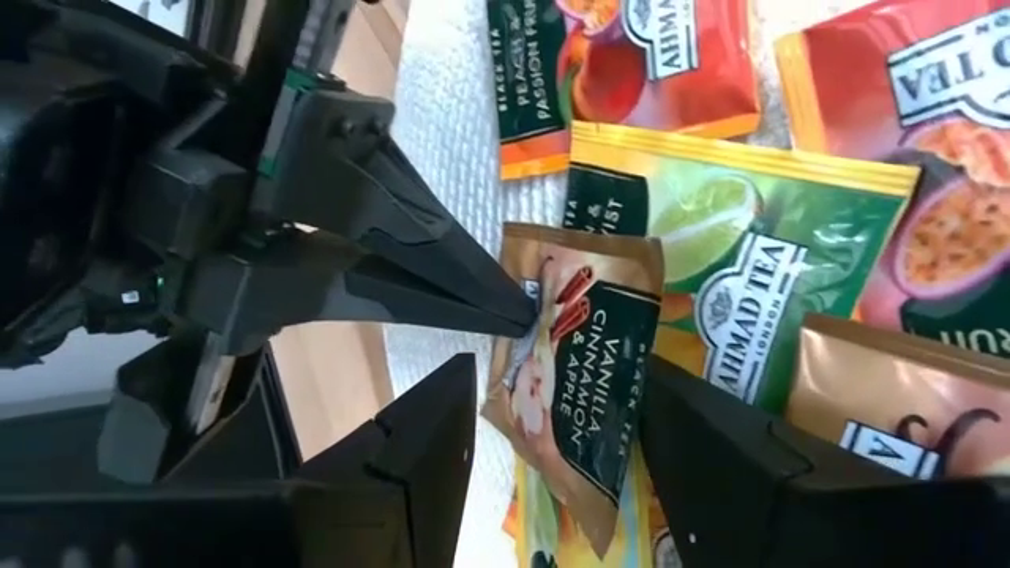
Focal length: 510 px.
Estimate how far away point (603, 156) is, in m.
0.129
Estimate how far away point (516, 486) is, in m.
0.154
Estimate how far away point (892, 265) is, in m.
0.084
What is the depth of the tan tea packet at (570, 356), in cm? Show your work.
Actual size: about 7.0 cm
Endpoints: (554, 495), (586, 231)
Apparent size = sqrt((586 - 554)^2 + (495 - 231)^2) = 266 px
Distance from the camera = focal length * actual size / apparent size = 510 * 7.0 / 266 = 13.4 cm
